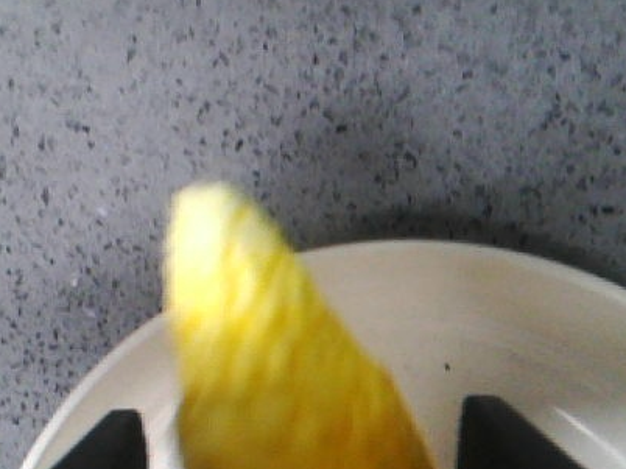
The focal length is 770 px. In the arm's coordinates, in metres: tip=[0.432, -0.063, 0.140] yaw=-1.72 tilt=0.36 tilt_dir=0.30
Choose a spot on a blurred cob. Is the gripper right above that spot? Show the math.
Blurred cob: at (305, 465)
Where the gripper would land: (303, 449)
Error right in the picture ≈ 0.003 m
Error up in the picture ≈ 0.002 m
Picture right, in the arm's axes = (cos(yaw), sin(yaw)) = (cos(-1.72), sin(-1.72)) = (-0.149, -0.989)
Picture up, in the arm's axes = (-sin(yaw), cos(yaw)) = (0.989, -0.149)
Move = error right × picture right + error up × picture up = 0.003 × (-0.149, -0.989) + 0.002 × (0.989, -0.149) = (0.002, -0.003) m
Goal = tip + move = (0.432, -0.063) + (0.002, -0.003) = (0.434, -0.066) m
Distance to move = √(0.002² + (-0.003)²) = 0.004 m
Lined up (within 0.02 m)? 0.004 < 0.02, so yes
